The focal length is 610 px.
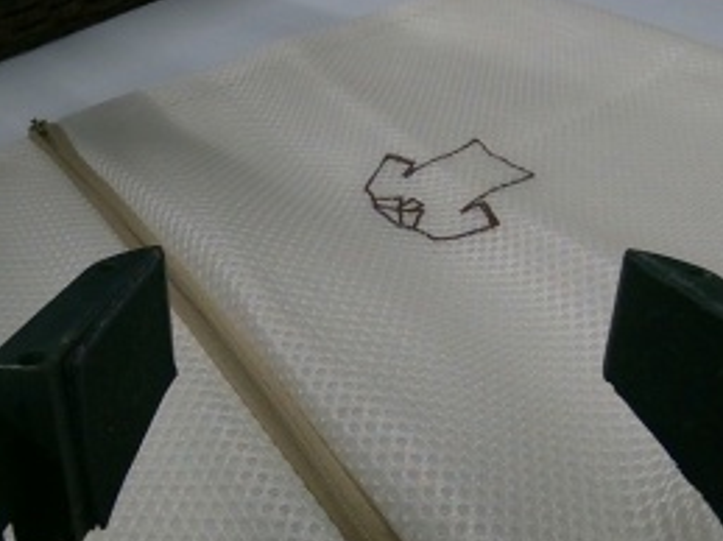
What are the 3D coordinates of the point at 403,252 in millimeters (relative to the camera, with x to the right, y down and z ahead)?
(15, -7, 218)

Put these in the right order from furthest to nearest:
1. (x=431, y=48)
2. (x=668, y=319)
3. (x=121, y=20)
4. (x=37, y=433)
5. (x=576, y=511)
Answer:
1. (x=121, y=20)
2. (x=431, y=48)
3. (x=576, y=511)
4. (x=668, y=319)
5. (x=37, y=433)

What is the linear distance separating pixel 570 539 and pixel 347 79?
0.774ft

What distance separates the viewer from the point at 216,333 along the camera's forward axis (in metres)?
0.191

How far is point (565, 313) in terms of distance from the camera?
198mm

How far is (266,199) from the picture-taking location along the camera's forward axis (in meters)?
0.239

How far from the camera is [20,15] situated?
1.130ft

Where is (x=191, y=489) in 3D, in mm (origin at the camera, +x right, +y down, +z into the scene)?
(-44, 57, 156)

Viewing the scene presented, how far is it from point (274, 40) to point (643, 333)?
1.039ft

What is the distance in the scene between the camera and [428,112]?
11.27 inches

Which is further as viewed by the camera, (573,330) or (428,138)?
(428,138)

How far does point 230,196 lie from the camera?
9.38 inches

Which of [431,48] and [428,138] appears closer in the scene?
[428,138]

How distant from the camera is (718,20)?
363 mm

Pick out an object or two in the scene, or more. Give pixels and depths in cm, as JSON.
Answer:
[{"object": "bag", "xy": [568, 347], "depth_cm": 18.9}]

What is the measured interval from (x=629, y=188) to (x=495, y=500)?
146mm

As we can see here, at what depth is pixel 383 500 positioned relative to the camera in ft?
0.504

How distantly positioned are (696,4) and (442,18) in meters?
0.164
